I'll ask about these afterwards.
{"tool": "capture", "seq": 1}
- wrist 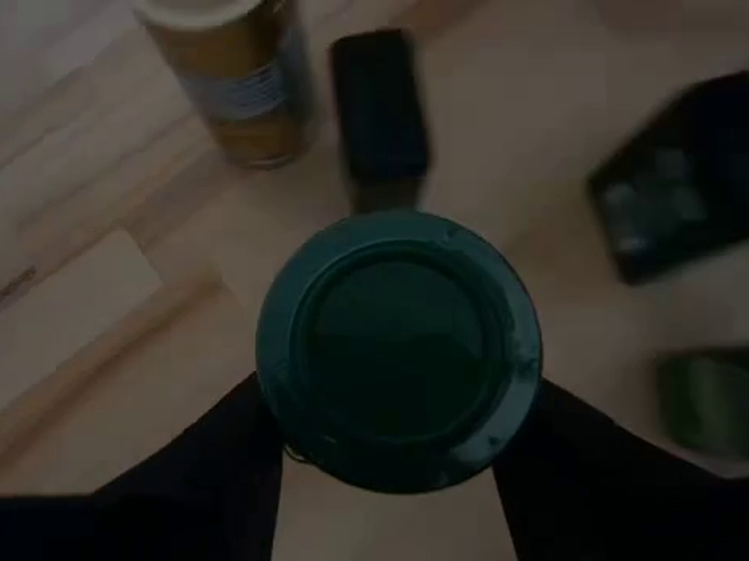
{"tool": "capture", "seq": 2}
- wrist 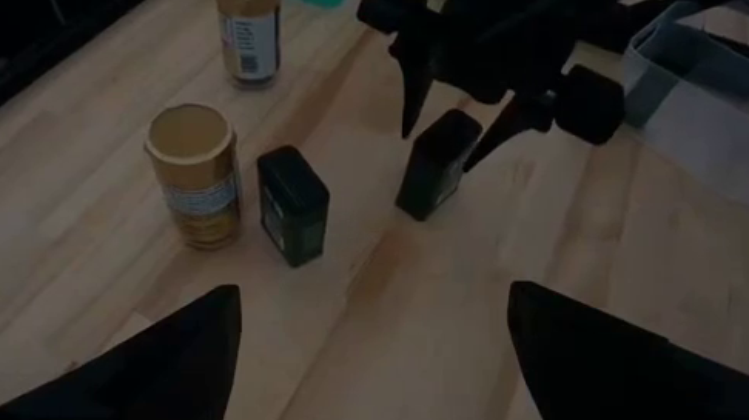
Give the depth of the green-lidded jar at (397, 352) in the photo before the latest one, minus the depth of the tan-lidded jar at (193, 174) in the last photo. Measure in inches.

-9.7 in.

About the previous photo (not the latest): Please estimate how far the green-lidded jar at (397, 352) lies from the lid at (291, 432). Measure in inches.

0.8 in.

